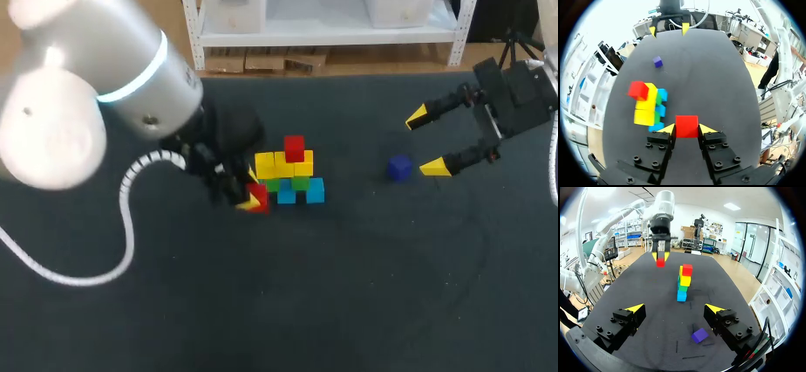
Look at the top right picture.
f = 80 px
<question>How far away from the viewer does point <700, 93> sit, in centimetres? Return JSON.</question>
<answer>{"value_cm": 24.9}</answer>
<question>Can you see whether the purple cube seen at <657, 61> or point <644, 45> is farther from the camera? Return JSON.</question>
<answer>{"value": "point <644, 45>"}</answer>
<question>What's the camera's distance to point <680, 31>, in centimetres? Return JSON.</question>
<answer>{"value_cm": 47.4}</answer>
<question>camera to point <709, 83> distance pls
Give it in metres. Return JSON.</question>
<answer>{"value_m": 0.262}</answer>
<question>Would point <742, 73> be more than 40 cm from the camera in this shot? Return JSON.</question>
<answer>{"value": false}</answer>
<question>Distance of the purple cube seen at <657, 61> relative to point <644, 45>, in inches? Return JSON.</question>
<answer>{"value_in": 12.5}</answer>
